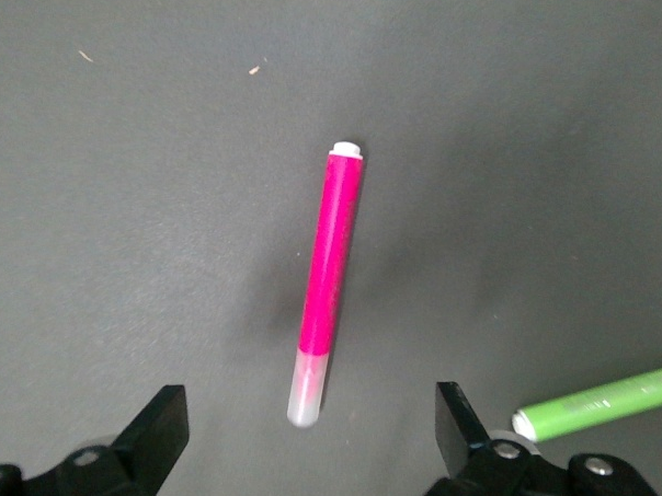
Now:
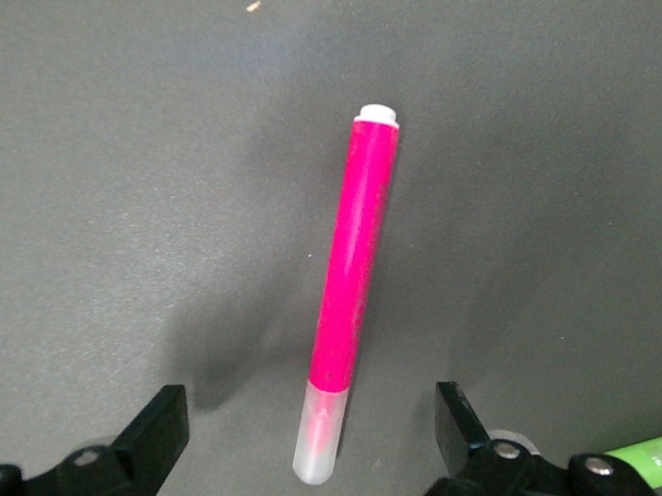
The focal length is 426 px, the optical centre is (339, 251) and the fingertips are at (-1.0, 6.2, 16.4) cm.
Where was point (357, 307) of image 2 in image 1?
[333, 292]
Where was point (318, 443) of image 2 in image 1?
[306, 396]
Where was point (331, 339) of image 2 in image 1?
[314, 317]
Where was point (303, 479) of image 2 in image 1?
[294, 423]
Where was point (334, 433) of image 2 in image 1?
[318, 387]
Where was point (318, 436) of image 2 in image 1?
[305, 390]
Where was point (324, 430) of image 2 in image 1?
[310, 386]
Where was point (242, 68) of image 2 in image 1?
[246, 115]
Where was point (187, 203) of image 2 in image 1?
[206, 215]
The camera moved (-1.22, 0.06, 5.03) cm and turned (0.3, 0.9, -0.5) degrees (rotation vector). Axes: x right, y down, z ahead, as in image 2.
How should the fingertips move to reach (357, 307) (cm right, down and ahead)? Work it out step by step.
In image 1: (333, 292)
Lens distortion: small
Corrected for the turn = (333, 292) rotated by (-0.3, -0.9, 0.5) degrees = (326, 294)
Shift in x = 326 - 357 = -31 px
Pixels from centre = 326 - 339 = -13 px
Depth = (focal length * move right - pixels from centre * move ahead) / shift = (426 * (-1.22) - (-13) * 5.03) / (-31) = (-519.72 - (-65.39)) / (-31) = -454.33 / (-31) = 14.7 cm
Right of the camera = (x - centre x) * depth / focal length = (357 - 339) * 14.7 / 426 = 0.6 cm
Down from the camera = (y - centre y) * depth / focal length = (307 - 251) * 14.7 / 426 = 1.9 cm
From the fingertips = (right, down, depth) - fingertips = (0.6, 1.9, 14.7) - (-1.0, 6.2, 16.4) = (1.6, -4.3, -1.7) cm
Between the fingers? no
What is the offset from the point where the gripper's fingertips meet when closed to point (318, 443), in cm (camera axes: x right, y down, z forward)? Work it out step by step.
In image 1: (306, 396)
Lens distortion: small
Corrected for the turn = (306, 396) rotated by (-0.3, -0.9, 0.5) degrees = (298, 398)
Shift in y = 398 - 443 = -45 px
Pixels from centre = 398 - 251 = 147 px
Depth = (focal length * move down - pixels from centre * move ahead) / shift = (426 * 0.06 - 147 * 5.03) / (-45) = (25.56 - 739.41) / (-45) = -713.85 / (-45) = 15.9 cm
Right of the camera = (x - centre x) * depth / focal length = (318 - 339) * 15.9 / 426 = -0.8 cm
Down from the camera = (y - centre y) * depth / focal length = (443 - 251) * 15.9 / 426 = 7.2 cm
From the fingertips = (right, down, depth) - fingertips = (-0.8, 7.2, 15.9) - (-1.0, 6.2, 16.4) = (0.2, 1.0, -0.5) cm
Between the fingers? yes
